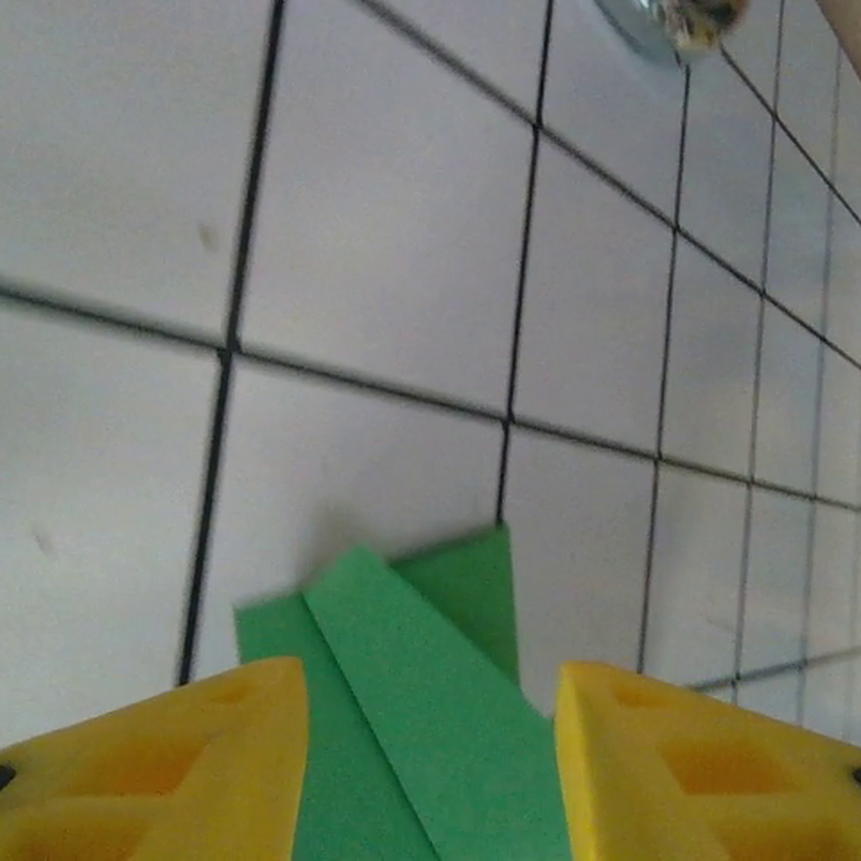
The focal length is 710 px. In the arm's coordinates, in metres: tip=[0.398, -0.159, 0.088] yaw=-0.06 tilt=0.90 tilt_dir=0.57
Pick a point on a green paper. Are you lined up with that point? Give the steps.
Green paper: pixel (356, 815)
Going straight down, the gripper lands at: (161, 604)
Error right in the picture ~ 0.054 m
Error up in the picture ~ -0.064 m
Picture right, in the arm's axes = (cos(yaw), sin(yaw)) = (cos(-0.06), sin(-0.06)) = (0.998, -0.060)
Picture up, in the arm's axes = (-sin(yaw), cos(yaw)) = (0.060, 0.998)
Move = error right * picture right + error up * picture up = 0.054 * (0.998, -0.060) + (-0.064) * (0.060, 0.998) = (0.050, -0.067) m
Goal = tip + move = (0.398, -0.159) + (0.050, -0.067) = (0.448, -0.226) m
Distance to move = sqrt(0.050**2 + (-0.067)**2) = 0.084 m
Lined up (within 0.02 m)? 0.084 >= 0.02, so no
